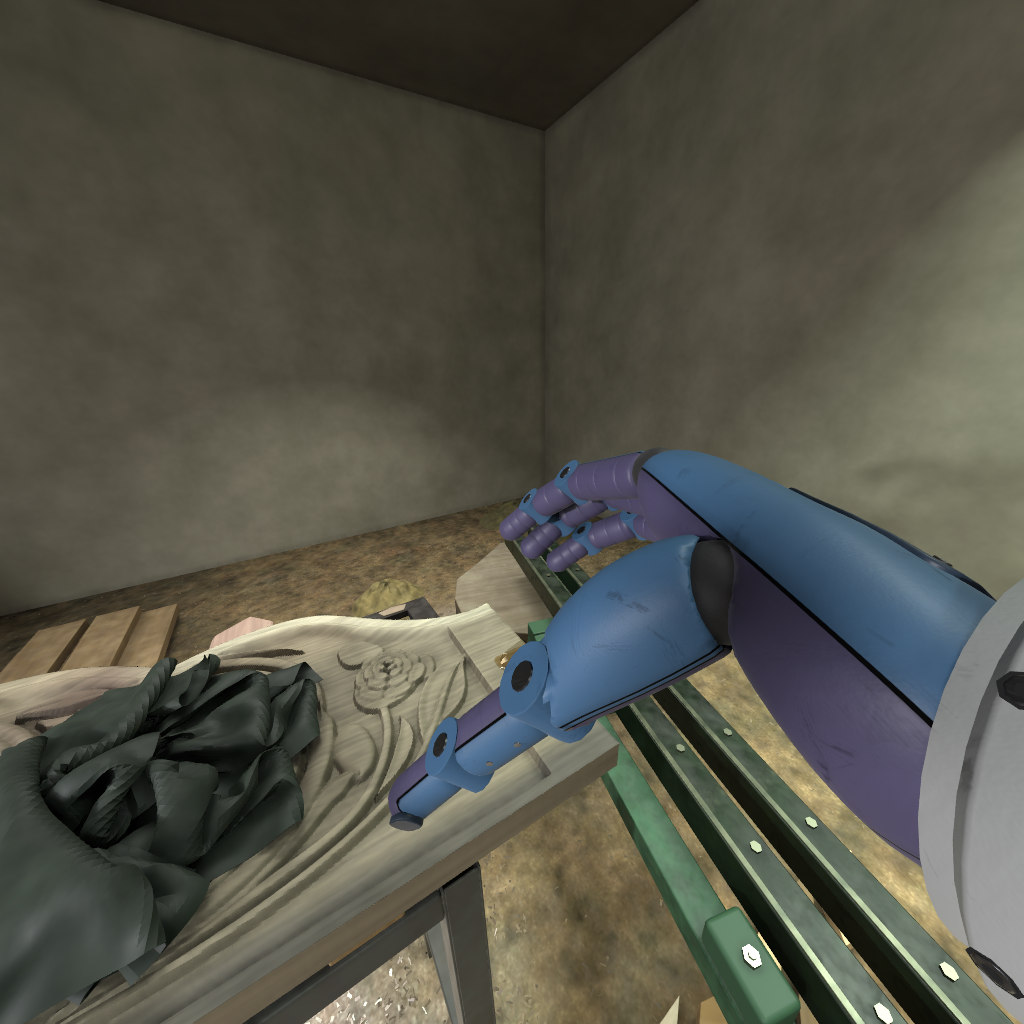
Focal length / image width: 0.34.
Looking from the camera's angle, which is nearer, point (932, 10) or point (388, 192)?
point (932, 10)

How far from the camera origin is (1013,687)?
4.1cm

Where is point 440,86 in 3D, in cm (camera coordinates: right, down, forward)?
(-41.8, -249.0, 229.3)

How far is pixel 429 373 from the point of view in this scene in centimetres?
287.6

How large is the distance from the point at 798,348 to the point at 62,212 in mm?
3418

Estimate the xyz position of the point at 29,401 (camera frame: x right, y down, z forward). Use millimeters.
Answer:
(-2382, -545, 1934)

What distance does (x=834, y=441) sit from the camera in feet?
5.573

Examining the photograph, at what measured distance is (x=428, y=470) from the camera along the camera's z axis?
10.159ft

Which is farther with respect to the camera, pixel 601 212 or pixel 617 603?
pixel 601 212

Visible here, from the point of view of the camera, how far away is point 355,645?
0.584 metres

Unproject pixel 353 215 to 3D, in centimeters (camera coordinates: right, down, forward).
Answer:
(-95.8, -179.2, 236.8)

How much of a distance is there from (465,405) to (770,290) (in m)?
2.030

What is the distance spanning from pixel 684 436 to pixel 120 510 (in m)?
3.283

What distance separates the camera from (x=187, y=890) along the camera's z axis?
29.7 cm

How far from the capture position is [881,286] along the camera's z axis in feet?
4.829

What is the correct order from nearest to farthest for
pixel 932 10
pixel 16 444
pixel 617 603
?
1. pixel 617 603
2. pixel 932 10
3. pixel 16 444

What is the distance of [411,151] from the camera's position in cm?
242.0

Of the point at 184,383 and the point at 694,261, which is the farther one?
the point at 184,383

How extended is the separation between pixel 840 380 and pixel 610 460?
6.771ft

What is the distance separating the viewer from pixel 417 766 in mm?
128

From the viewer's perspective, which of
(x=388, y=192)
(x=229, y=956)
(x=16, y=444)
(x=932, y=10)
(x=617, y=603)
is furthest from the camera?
(x=388, y=192)

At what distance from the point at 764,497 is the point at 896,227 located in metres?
2.133

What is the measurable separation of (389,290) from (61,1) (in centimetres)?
159.0
